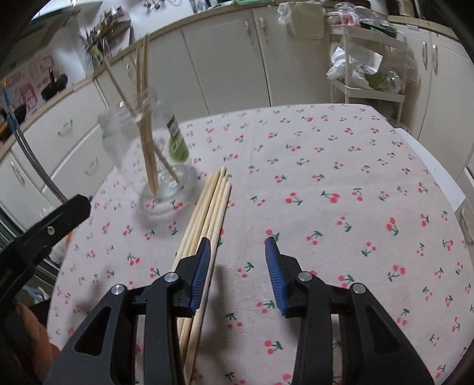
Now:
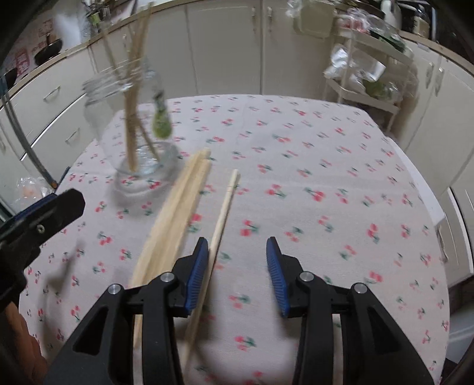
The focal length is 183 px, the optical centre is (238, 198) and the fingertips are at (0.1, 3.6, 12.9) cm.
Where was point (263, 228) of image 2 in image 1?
[283, 235]
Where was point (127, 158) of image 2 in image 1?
[148, 183]
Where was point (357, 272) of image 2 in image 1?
[379, 266]
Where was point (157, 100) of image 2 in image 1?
[170, 126]
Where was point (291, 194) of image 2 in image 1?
[307, 200]
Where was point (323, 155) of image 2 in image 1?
[334, 157]
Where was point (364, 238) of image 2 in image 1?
[383, 233]
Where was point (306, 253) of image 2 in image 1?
[326, 254]
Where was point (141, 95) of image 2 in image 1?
[154, 123]
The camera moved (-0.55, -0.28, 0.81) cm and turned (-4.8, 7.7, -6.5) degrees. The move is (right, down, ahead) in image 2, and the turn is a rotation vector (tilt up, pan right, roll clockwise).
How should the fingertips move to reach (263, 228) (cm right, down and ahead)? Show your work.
Match in image 1: (283, 235)
Lens distortion: small
With the camera's turn undone = (283, 235) rotated by (4.8, -7.7, 6.5) degrees = (254, 222)
Disparity in x = 254 − 263 = -9 px, too small to triangulate
Estimated depth ≈ 14.2 cm
Right of the camera = (x − centre x) × depth / focal length = (263 − 238) × 14.2 / 183 = 1.9 cm
Down from the camera = (y − centre y) × depth / focal length = (228 − 198) × 14.2 / 183 = 2.3 cm
From the fingertips = (right, down, depth) − fingertips = (1.9, 2.3, 14.2) − (0.1, 3.6, 12.9) = (1.8, -1.3, 1.3) cm
If I closed now, would that point be between the fingertips? no
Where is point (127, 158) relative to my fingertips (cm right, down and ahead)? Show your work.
Match in image 1: (148, 183)
Lens distortion: too large to triangulate
Estimated depth ≈ 15.6 cm
Right of the camera ≈ -11.1 cm
Down from the camera ≈ -4.0 cm
From the fingertips = (right, down, depth) − fingertips = (-11.1, -4.0, 15.6) − (0.1, 3.6, 12.9) = (-11.2, -7.6, 2.7) cm
If I closed now, would that point be between the fingertips? no
